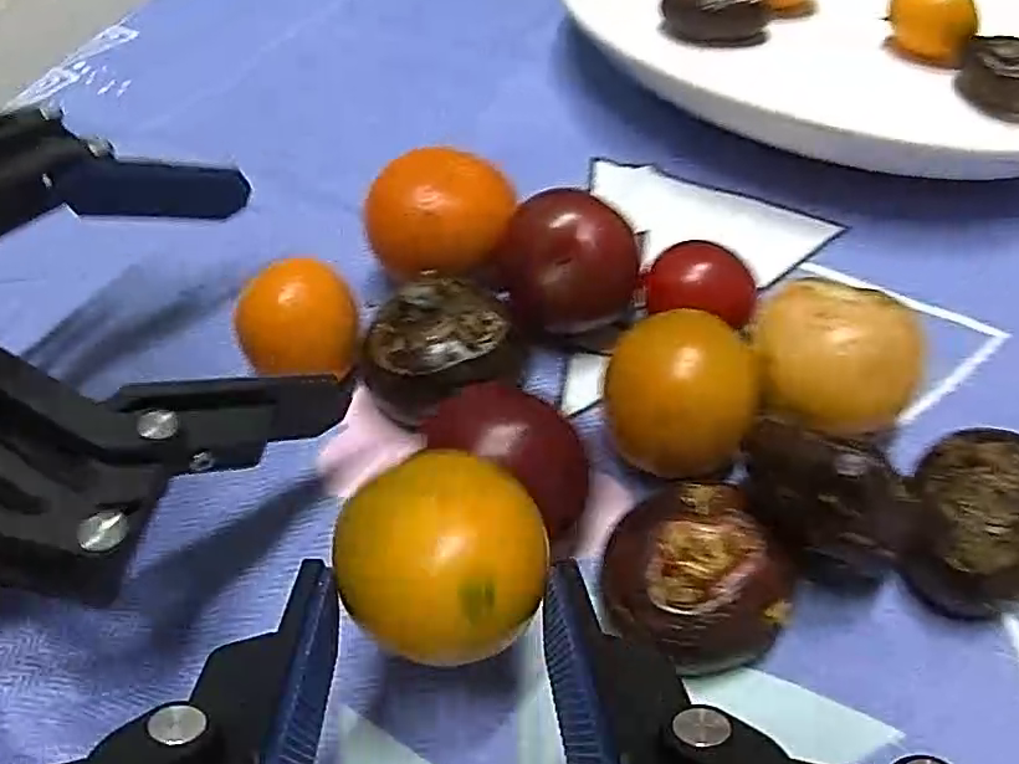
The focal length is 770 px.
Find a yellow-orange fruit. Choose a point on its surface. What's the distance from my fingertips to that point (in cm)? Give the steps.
Where the fingertips would meet: pixel (449, 599), depth ≈ 12.9 cm
Yellow-orange fruit: pixel (441, 557), depth ≈ 11.2 cm
Ahead = object depth − fingertip depth = 11.2 − 12.9 = -1.7 cm
Right of the fingertips ≈ -0.1 cm
Down from the fingertips ≈ -1.1 cm
Straight-line distance = √(ahead² + right² + down²) = √((-1.7)² + (-0.1)² + (-1.1)²) = 2.0 cm
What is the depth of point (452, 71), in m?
0.320
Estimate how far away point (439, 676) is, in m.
0.155
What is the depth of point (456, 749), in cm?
14.3
